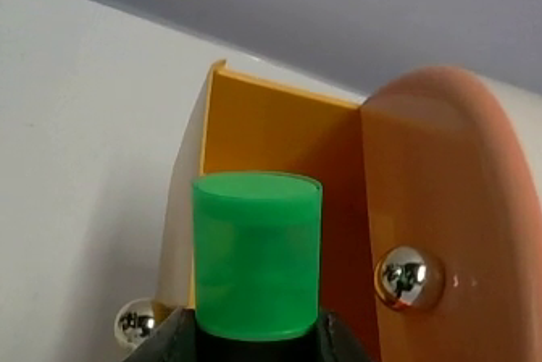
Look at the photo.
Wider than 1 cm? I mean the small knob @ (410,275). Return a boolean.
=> true
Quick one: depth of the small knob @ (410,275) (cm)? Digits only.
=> 20.0
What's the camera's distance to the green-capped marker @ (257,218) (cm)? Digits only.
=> 11.9
